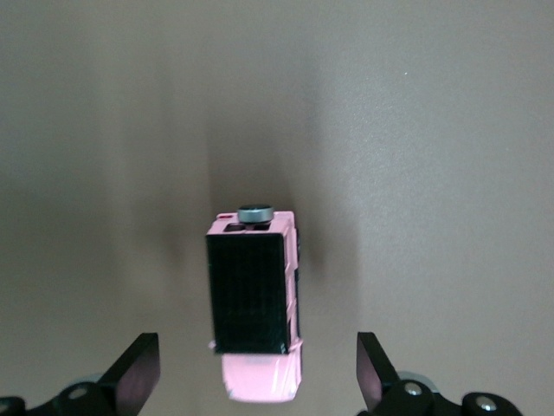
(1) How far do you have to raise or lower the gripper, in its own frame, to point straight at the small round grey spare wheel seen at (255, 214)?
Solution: 58 mm up.
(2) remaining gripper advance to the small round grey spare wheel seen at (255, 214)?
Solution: 29 mm.
